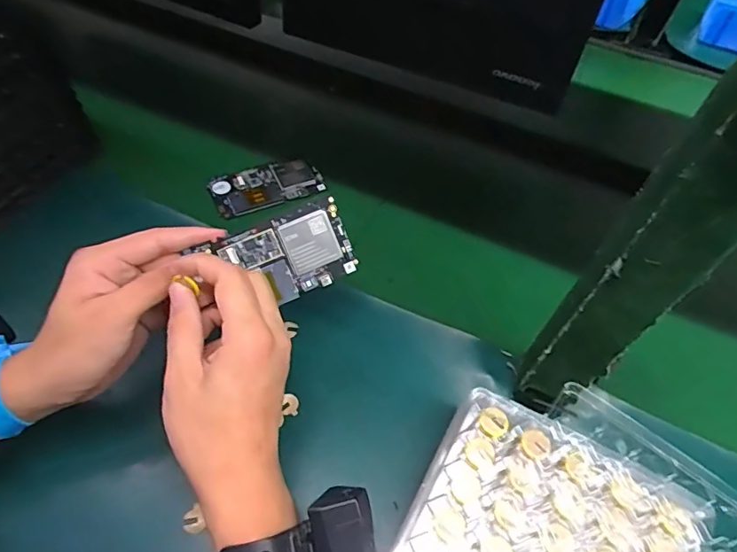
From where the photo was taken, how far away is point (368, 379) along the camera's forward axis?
0.45 metres

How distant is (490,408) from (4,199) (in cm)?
50.1

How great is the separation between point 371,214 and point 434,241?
81mm

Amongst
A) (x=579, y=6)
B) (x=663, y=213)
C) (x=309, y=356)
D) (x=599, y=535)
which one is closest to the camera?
(x=663, y=213)

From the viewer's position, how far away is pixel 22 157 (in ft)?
1.65

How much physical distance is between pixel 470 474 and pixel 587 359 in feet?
0.37

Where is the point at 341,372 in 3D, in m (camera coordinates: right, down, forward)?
(-0.023, 0.085, 0.450)

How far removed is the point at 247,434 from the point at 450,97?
0.50 metres

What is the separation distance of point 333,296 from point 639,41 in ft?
2.31

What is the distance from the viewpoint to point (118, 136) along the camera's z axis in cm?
59.7

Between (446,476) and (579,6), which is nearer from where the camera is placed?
(446,476)

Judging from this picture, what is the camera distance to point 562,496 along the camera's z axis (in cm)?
33.4

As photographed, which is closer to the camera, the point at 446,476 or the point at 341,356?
the point at 446,476

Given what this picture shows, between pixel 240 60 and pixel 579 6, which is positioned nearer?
pixel 579 6

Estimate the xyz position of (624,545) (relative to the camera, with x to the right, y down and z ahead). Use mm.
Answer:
(160, 168, 318)

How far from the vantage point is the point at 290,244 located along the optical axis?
15.74 inches

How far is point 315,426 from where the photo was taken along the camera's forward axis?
16.75 inches

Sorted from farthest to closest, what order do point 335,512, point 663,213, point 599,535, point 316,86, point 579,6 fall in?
point 316,86
point 579,6
point 599,535
point 335,512
point 663,213

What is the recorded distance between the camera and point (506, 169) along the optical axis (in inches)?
23.44

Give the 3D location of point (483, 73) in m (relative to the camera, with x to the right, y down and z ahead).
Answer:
(0.136, -0.239, 0.604)

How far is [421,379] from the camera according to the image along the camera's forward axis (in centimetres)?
44.1

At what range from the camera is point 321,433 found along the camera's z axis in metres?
0.42

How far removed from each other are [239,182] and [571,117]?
401mm
